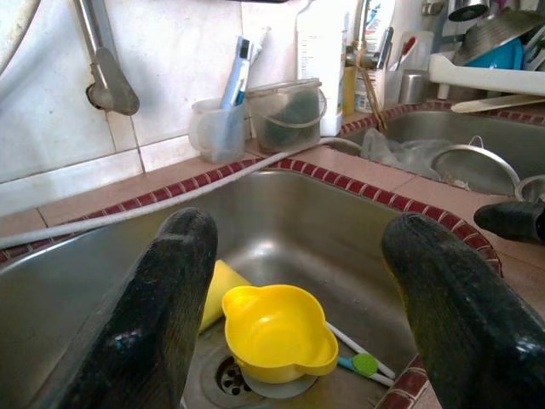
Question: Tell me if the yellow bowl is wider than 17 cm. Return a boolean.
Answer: false

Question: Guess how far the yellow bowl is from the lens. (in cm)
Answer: about 38.5 cm

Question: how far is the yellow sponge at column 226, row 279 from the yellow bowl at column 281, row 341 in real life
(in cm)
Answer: about 12.0 cm

